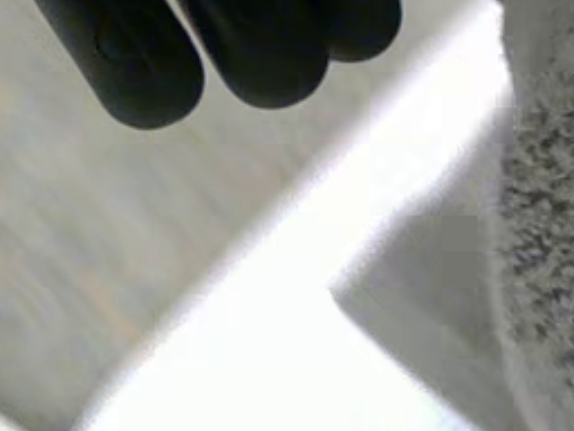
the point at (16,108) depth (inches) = 21.4
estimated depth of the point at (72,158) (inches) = 22.0
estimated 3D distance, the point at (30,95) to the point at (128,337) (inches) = 6.7
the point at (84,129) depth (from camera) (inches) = 21.8
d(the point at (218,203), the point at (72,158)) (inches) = 3.8
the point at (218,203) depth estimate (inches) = 23.0
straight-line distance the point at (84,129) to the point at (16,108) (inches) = 1.6
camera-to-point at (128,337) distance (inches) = 23.6
